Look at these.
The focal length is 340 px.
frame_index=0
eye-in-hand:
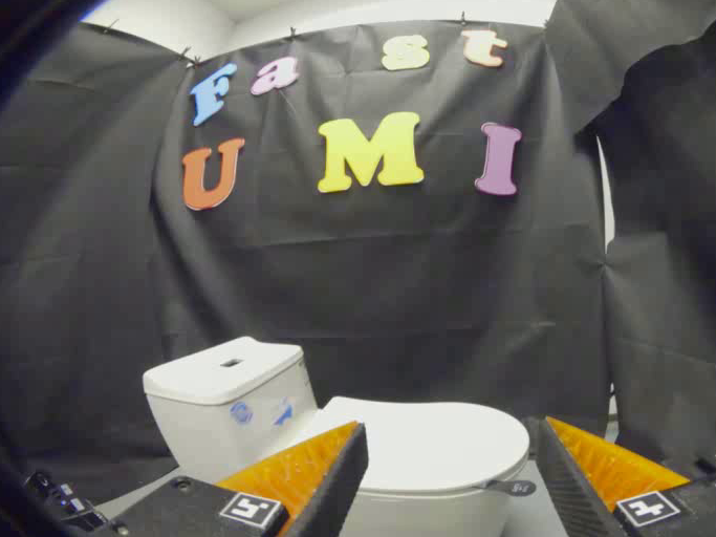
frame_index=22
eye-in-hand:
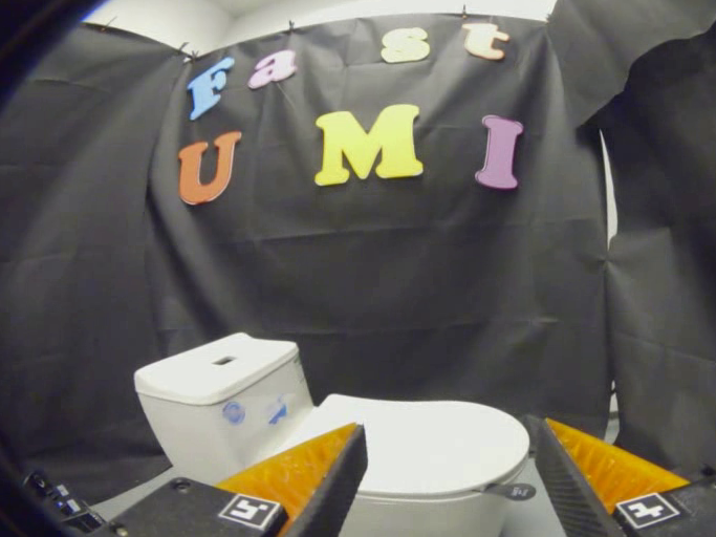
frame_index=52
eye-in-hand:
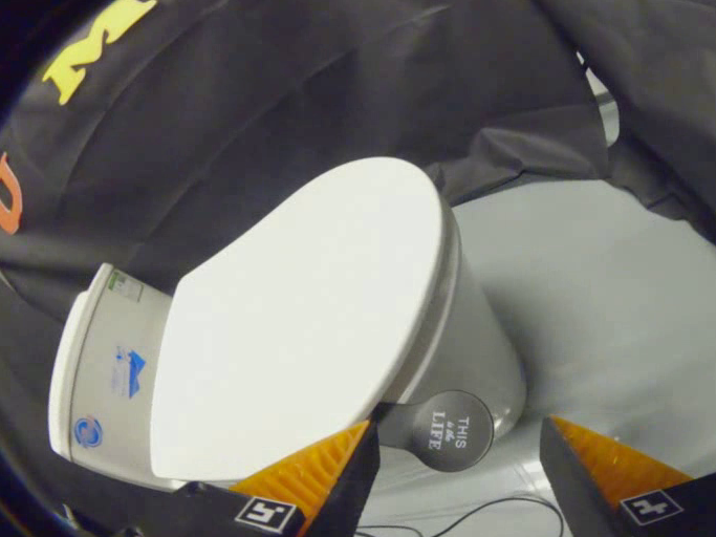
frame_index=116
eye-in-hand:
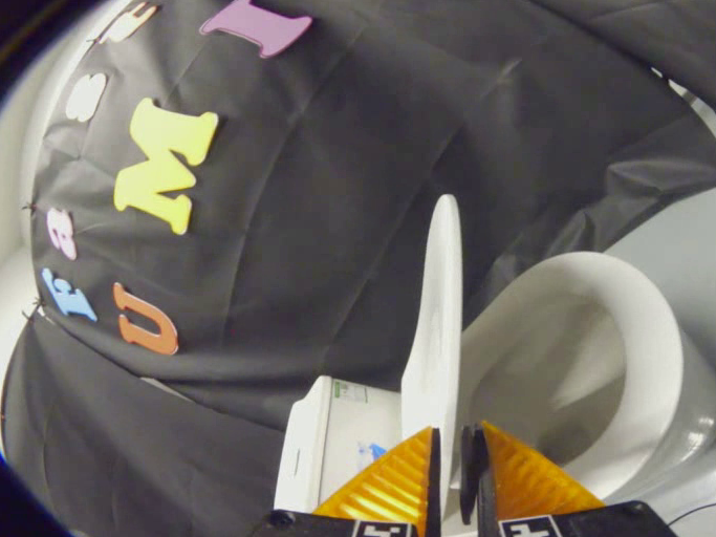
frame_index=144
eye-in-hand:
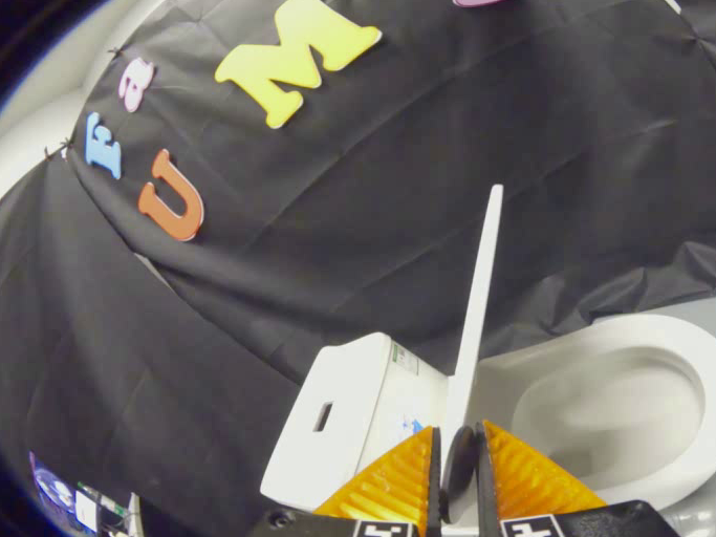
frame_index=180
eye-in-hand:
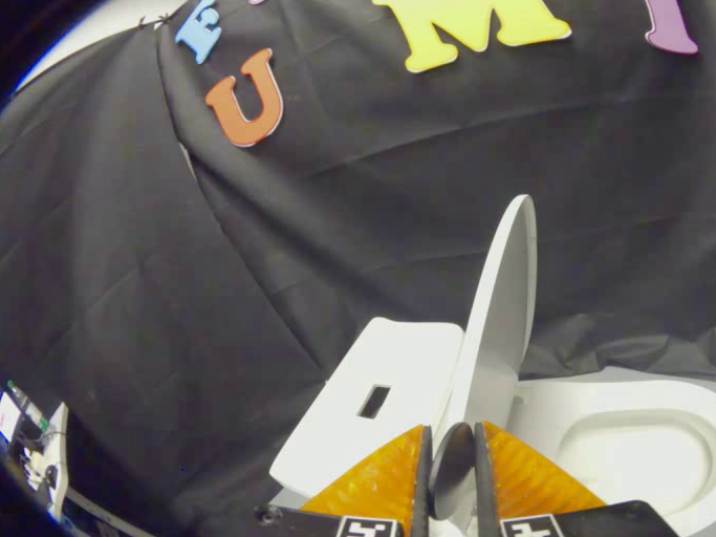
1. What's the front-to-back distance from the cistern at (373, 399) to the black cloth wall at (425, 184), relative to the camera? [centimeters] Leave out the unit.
47.4
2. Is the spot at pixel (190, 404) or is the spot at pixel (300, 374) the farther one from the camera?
spot at pixel (300, 374)
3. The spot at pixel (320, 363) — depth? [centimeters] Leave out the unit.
133.0
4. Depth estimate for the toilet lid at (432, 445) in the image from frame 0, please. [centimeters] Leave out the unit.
51.2
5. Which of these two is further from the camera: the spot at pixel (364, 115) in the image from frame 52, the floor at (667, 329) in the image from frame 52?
spot at pixel (364, 115) in the image from frame 52
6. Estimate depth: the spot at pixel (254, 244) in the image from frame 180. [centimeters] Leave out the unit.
126.3
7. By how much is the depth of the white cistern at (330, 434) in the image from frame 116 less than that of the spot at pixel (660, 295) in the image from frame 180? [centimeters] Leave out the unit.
22.3
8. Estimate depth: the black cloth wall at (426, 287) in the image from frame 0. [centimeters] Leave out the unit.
120.4
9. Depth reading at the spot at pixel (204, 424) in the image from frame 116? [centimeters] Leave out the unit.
125.8
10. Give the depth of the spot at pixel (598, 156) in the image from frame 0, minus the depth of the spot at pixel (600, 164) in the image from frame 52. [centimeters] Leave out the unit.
21.0
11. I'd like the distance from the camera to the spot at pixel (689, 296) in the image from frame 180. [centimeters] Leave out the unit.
65.6
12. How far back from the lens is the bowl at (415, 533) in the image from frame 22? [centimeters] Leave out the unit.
36.9
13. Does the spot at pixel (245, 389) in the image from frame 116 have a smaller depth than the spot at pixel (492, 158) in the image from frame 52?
no
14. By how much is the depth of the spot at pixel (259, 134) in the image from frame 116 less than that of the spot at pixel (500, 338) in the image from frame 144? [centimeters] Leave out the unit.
33.5
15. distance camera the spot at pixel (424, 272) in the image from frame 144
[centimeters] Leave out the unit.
108.7
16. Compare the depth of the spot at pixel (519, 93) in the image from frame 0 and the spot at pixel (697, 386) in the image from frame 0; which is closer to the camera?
spot at pixel (697, 386) in the image from frame 0
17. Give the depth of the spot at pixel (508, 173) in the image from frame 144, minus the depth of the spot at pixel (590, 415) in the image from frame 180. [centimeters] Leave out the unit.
42.8
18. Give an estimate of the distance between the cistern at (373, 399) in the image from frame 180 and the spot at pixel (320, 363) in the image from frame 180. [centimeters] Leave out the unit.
94.7
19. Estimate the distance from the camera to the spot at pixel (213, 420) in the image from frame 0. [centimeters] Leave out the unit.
47.3
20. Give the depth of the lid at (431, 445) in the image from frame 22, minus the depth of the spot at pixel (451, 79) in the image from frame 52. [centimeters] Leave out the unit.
-23.0
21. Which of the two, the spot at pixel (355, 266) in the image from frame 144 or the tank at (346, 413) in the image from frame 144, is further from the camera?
spot at pixel (355, 266) in the image from frame 144
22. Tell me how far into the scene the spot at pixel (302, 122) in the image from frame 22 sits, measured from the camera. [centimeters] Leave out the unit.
125.3
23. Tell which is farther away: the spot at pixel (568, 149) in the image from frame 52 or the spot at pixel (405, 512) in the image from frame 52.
spot at pixel (568, 149) in the image from frame 52
